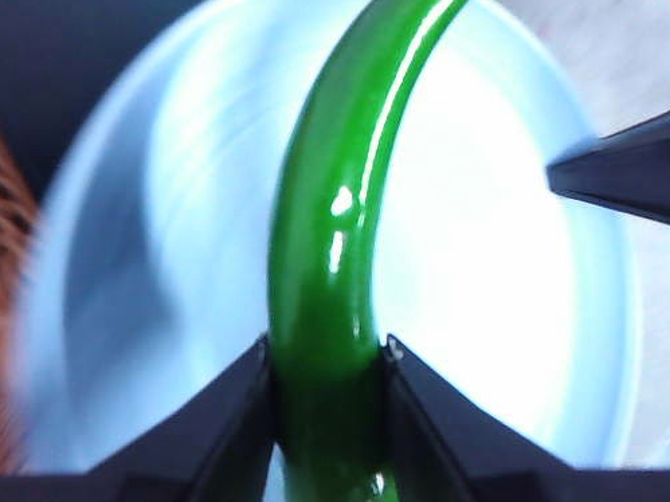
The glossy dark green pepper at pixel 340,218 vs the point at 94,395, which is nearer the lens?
the glossy dark green pepper at pixel 340,218
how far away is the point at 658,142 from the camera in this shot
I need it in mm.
around 178 millimetres
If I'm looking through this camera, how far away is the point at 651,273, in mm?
around 400 millimetres
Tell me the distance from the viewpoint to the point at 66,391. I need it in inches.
around 7.1 inches
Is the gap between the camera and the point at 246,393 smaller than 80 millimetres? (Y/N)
N
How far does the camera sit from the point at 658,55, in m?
around 0.451 metres
